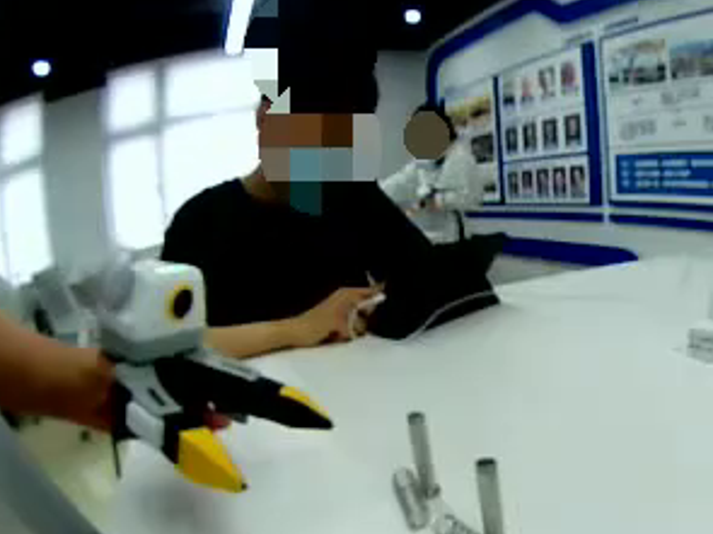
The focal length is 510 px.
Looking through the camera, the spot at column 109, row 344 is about 330 millimetres away.
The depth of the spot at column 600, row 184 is 2790 millimetres.
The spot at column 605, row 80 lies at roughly 2611 millimetres from the camera.
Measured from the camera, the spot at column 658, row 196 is 2351 millimetres away.
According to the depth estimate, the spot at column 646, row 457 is 287 millimetres from the camera.
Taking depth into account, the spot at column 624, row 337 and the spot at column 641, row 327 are 44 millimetres apart.
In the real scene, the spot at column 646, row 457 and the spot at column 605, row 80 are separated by 2900 millimetres, point to point.
